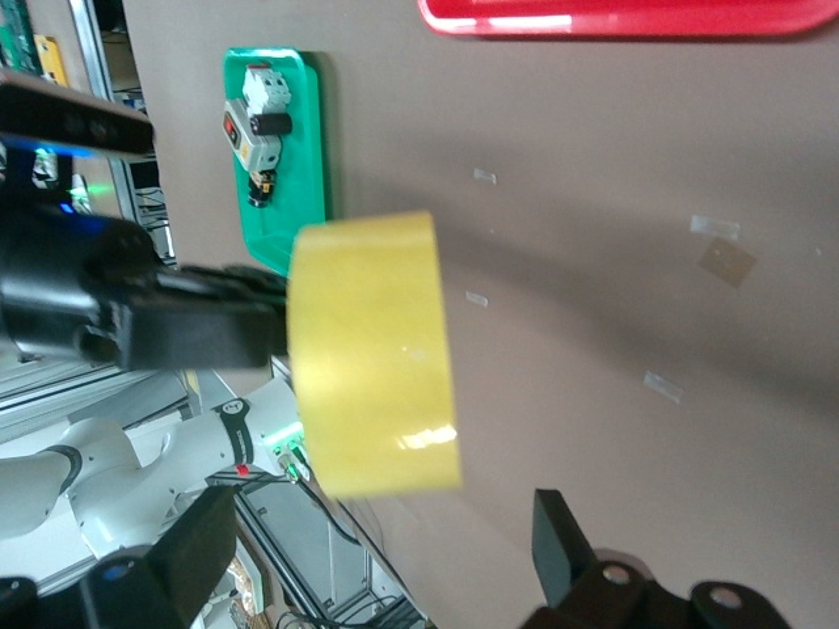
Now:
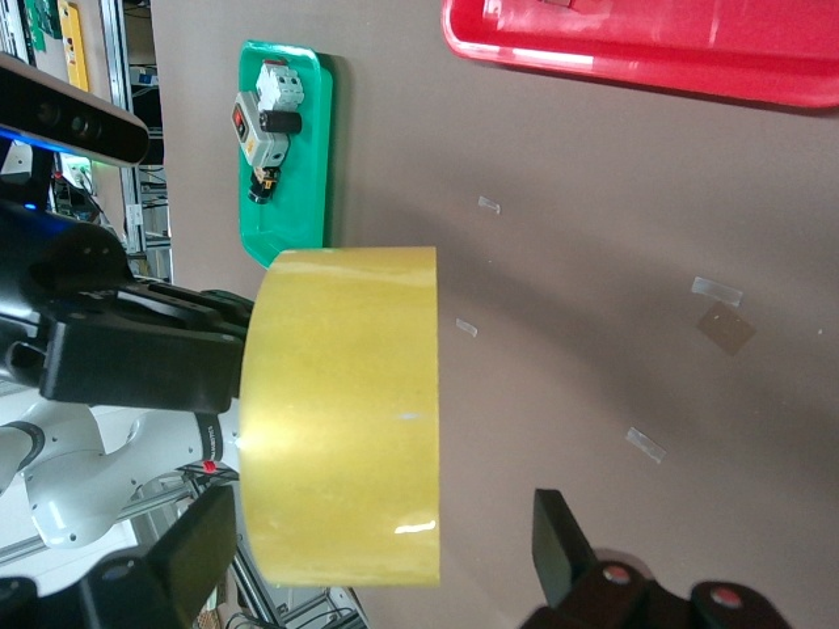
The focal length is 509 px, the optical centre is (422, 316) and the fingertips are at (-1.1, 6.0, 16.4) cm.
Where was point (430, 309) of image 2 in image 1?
[432, 266]
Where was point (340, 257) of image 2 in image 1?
[352, 229]
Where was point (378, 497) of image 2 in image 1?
[406, 420]
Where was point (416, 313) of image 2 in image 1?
[420, 271]
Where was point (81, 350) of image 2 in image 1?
[145, 327]
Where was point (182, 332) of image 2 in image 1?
[222, 305]
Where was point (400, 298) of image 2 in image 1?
[406, 259]
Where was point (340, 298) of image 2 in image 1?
[358, 264]
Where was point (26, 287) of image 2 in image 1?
[83, 279]
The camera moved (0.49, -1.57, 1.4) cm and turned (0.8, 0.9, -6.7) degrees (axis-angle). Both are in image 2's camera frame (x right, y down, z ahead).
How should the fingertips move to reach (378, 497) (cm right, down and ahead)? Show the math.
In image 1: (406, 420)
Lens distortion: small
With the camera's turn undone = (406, 420) rotated by (-0.8, -0.9, 6.7) degrees = (385, 424)
Parallax in y = 424 - 497 = -73 px
Pixels from centre = 424 - 316 = 108 px
Depth = (focal length * move down - pixels from centre * move ahead) / parallax = (509 * (-1.57) - 108 * 1.4) / (-73) = (-799.13 - 151.2) / (-73) = -950.33 / (-73) = 13.0 cm
Right of the camera = (x - centre x) * depth / focal length = (378 - 422) * 13.0 / 509 = -1.1 cm
Down from the camera = (y - centre y) * depth / focal length = (497 - 316) * 13.0 / 509 = 4.6 cm
Offset = (right, down, depth) - fingertips = (-1.1, 4.6, 13.0) - (-1.1, 6.0, 16.4) = (0.0, -1.4, -3.4) cm
Between the fingers? maybe
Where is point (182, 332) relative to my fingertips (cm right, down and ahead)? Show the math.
In image 1: (222, 305)
Lens distortion: small
With the camera's turn undone = (222, 305) rotated by (-0.8, -0.9, 6.7) degrees = (215, 288)
Parallax in y = 288 - 332 = -44 px
Pixels from centre = 288 - 316 = -28 px
Depth = (focal length * move down - pixels from centre * move ahead) / parallax = (509 * (-1.57) - (-28) * 1.4) / (-44) = (-799.13 - (-39.2)) / (-44) = -759.93 / (-44) = 17.3 cm
Right of the camera = (x - centre x) * depth / focal length = (182 - 422) * 17.3 / 509 = -8.2 cm
Down from the camera = (y - centre y) * depth / focal length = (332 - 316) * 17.3 / 509 = 0.5 cm
Offset = (right, down, depth) - fingertips = (-8.2, 0.5, 17.3) - (-1.1, 6.0, 16.4) = (-7.1, -5.5, 0.9) cm
Between the fingers? no
